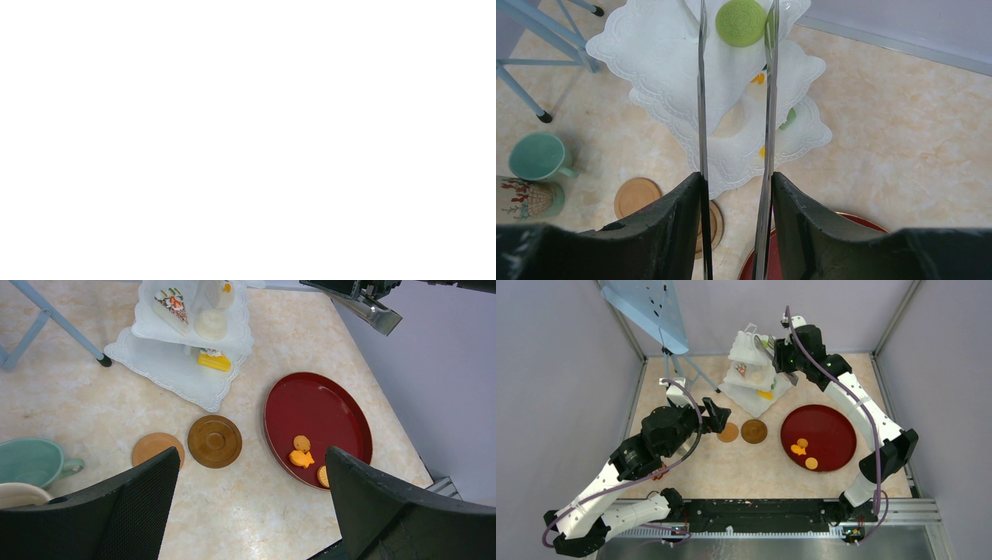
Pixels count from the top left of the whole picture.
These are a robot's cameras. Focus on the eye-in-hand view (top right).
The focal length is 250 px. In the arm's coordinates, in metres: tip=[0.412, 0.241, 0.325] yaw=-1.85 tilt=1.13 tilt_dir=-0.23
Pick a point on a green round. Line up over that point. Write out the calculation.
Green round: pixel (740, 22)
Spot straight below the gripper: (757, 197)
Offset right in the picture ≈ -0.002 m
Offset up in the picture ≈ 0.135 m
Picture right, in the arm's axes = (cos(yaw), sin(yaw)) = (cos(-1.85), sin(-1.85)) = (-0.276, -0.961)
Picture up, in the arm's axes = (-sin(yaw), cos(yaw)) = (0.961, -0.276)
Move = offset right × picture right + offset up × picture up = -0.002 × (-0.276, -0.961) + 0.135 × (0.961, -0.276) = (0.130, -0.035) m
Goal = tip + move = (0.412, 0.241) + (0.130, -0.035) = (0.542, 0.206) m
Length of the move = √(0.130² + (-0.035)²) = 0.135 m
Lined up before the move (within 0.02 m)? 0.135 ≥ 0.02, so no
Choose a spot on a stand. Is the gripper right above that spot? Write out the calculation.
Stand: pixel (654, 52)
Spot straight below the gripper: (757, 197)
Offset right in the picture ≈ -0.080 m
Offset up in the picture ≈ 0.117 m
Picture right, in the arm's axes = (cos(yaw), sin(yaw)) = (cos(-1.85), sin(-1.85)) = (-0.276, -0.961)
Picture up, in the arm's axes = (-sin(yaw), cos(yaw)) = (0.961, -0.276)
Move = offset right × picture right + offset up × picture up = -0.080 × (-0.276, -0.961) + 0.117 × (0.961, -0.276) = (0.135, 0.045) m
Goal = tip + move = (0.412, 0.241) + (0.135, 0.045) = (0.547, 0.286) m
Length of the move = √(0.135² + 0.045²) = 0.142 m
Lined up (within 0.02 m)? 0.142 ≥ 0.02, so no
